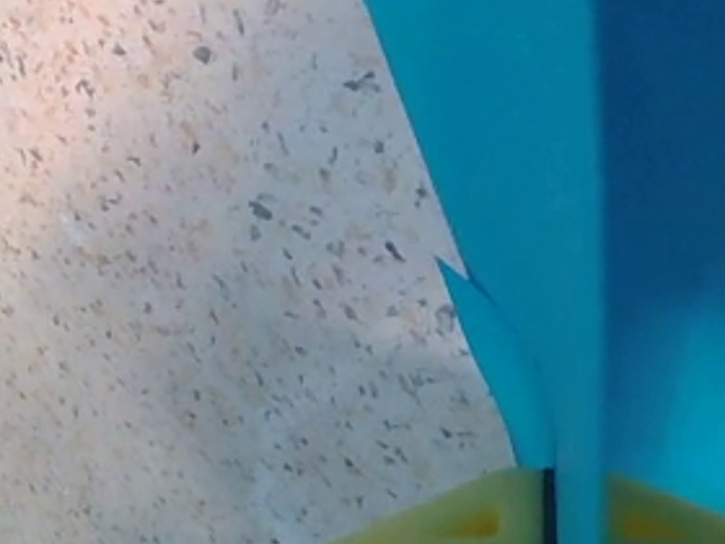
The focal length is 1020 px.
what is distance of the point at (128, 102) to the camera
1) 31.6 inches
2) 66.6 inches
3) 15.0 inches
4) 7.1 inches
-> 4
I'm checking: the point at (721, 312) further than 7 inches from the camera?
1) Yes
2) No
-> 2
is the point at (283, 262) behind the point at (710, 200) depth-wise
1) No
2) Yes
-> 2
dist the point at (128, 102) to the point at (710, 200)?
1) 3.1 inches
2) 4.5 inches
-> 2
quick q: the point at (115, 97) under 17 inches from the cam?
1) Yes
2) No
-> 1
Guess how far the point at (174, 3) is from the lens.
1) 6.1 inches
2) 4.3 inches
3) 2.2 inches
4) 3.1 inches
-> 1
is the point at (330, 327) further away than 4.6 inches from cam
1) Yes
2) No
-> 1
